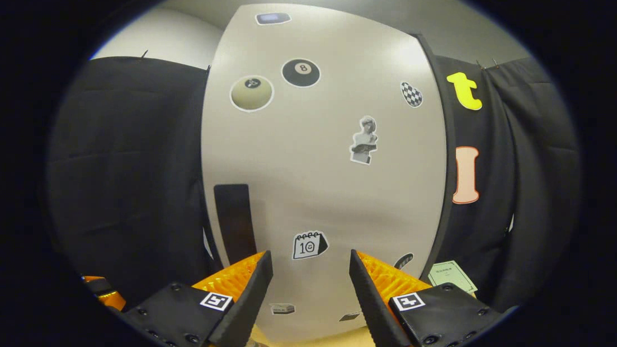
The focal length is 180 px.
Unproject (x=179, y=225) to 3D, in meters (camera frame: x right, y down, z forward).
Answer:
(-0.773, 0.338, 0.819)

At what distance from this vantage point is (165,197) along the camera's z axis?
29.71 inches

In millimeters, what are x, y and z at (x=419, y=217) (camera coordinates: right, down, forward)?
(174, 76, 232)

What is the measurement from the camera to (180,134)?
830 mm

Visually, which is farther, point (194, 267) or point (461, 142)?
point (194, 267)

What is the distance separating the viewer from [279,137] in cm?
18.2

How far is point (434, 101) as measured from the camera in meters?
0.215

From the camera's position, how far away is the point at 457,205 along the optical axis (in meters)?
0.604

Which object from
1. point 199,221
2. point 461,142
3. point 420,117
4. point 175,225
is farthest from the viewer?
point 199,221

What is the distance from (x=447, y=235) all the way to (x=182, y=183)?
1456mm

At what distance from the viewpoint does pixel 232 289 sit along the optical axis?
0.078m

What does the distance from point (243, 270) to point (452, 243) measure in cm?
96.6

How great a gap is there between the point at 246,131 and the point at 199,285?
7.01 inches

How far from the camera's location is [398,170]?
0.709ft

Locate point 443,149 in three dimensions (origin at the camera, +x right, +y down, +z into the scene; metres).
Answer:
(0.216, -0.046, 0.224)

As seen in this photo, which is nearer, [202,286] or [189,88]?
[202,286]

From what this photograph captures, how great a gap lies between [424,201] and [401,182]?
63 millimetres

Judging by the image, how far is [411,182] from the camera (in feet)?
0.729

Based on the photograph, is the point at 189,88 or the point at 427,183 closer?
the point at 427,183

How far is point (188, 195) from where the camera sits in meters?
0.896

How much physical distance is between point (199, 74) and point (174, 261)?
4.479 feet

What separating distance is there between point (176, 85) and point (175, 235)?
3.318 feet

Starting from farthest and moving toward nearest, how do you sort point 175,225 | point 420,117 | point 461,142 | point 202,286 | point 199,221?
point 199,221
point 175,225
point 461,142
point 420,117
point 202,286
